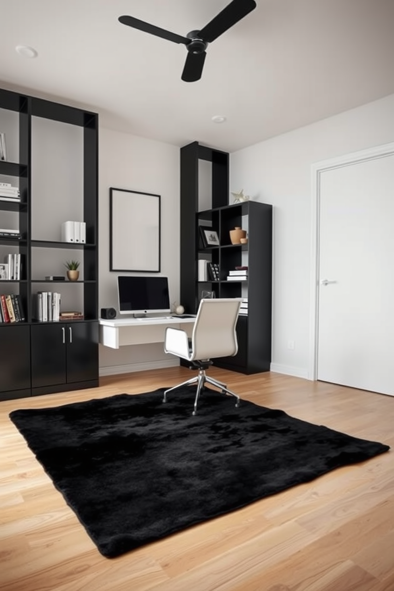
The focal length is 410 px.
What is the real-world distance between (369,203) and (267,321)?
68.6 inches

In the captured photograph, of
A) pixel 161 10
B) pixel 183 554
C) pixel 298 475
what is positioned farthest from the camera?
pixel 161 10

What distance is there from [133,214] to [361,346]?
295 cm

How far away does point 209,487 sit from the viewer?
2041 millimetres

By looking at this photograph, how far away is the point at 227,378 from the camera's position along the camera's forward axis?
4.54 meters

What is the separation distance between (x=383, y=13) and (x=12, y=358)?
3855 millimetres

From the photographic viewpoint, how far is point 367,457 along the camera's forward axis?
93.7 inches

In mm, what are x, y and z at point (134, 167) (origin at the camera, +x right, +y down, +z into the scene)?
(-754, -1555, 5000)

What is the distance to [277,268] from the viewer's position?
16.1ft

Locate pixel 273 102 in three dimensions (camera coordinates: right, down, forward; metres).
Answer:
(0.75, -1.87, 3.99)

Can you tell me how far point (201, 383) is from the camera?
3508mm

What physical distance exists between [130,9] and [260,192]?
9.15 feet

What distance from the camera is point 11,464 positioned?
2.34 m

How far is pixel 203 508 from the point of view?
6.05ft

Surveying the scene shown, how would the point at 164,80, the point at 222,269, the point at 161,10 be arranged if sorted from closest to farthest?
the point at 161,10
the point at 164,80
the point at 222,269

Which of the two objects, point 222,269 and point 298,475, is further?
point 222,269

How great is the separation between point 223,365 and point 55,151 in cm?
311

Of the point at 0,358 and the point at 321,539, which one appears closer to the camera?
the point at 321,539

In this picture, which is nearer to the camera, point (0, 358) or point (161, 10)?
point (161, 10)

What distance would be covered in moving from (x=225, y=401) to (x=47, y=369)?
1688 millimetres

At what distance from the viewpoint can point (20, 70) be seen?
3.43 metres

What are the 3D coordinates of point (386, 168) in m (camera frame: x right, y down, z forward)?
(1.76, -1.18, 3.81)

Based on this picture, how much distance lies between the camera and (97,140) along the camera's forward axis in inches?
166
